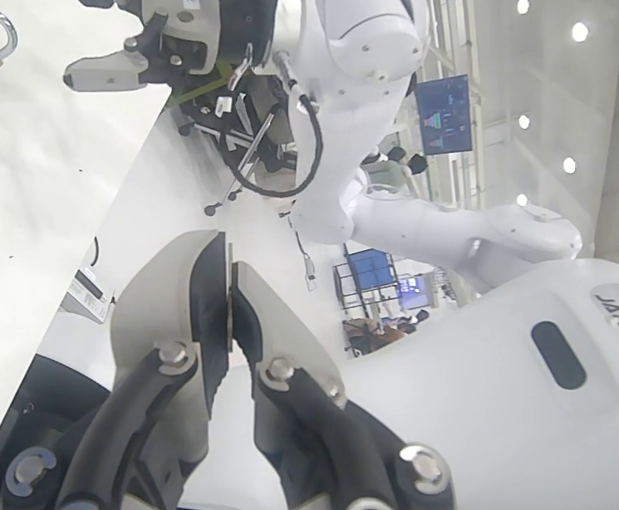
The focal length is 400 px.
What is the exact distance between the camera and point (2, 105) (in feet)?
1.023

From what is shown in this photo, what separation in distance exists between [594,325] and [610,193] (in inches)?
237.94

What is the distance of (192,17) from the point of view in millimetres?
277

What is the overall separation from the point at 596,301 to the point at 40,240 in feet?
1.631

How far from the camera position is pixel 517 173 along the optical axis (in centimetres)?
583.2

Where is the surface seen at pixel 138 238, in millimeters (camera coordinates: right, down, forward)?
(-682, -67, 1514)

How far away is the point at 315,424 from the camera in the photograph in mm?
78

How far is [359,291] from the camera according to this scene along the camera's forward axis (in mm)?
5205

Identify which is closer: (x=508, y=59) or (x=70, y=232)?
(x=70, y=232)

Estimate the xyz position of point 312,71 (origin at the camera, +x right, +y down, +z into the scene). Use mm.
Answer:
(3, -148, 328)

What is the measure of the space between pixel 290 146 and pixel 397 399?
2.016 meters

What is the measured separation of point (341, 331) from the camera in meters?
5.166

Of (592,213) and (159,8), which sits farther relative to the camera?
(592,213)

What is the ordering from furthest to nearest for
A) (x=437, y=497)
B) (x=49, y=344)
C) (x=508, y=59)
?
(x=508, y=59), (x=49, y=344), (x=437, y=497)

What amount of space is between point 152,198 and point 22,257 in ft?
4.948

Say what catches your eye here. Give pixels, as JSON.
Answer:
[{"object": "thin key", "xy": [231, 292]}]

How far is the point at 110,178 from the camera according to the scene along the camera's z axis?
45.0cm

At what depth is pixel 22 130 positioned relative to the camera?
0.327 m
